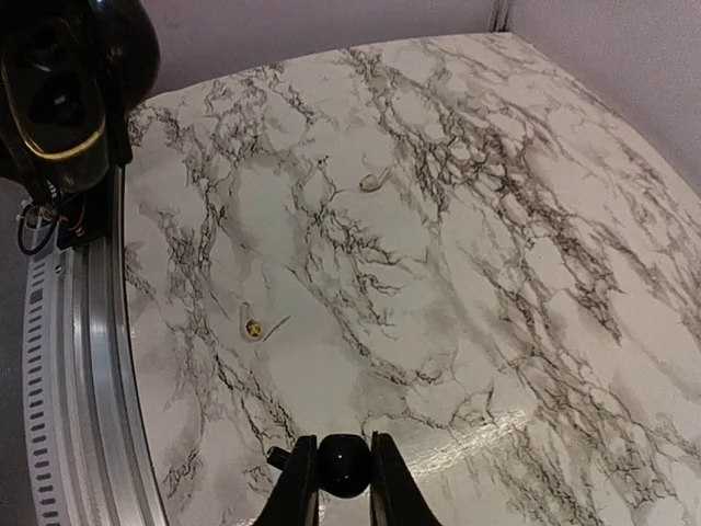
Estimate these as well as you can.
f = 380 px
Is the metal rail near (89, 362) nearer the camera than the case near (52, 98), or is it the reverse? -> The case.
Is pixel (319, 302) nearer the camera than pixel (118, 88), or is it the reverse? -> Pixel (118, 88).
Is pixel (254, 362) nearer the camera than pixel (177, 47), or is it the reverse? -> Pixel (254, 362).
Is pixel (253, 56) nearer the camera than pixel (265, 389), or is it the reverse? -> Pixel (265, 389).
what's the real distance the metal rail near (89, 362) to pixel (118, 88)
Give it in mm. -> About 285 mm.
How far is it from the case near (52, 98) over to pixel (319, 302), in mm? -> About 245 mm.
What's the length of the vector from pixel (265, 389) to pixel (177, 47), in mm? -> About 515 mm.
